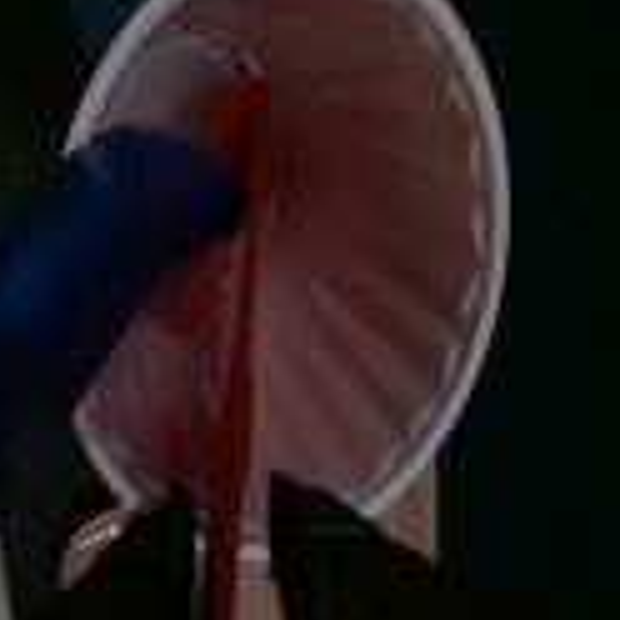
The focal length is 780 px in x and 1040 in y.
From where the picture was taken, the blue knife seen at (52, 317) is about 120 mm away.
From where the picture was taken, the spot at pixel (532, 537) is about 365 mm away.
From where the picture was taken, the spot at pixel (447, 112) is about 190 mm away.
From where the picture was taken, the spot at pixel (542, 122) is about 319 mm away.
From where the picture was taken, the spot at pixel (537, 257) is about 332 mm away.
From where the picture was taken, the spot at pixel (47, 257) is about 124 mm away.
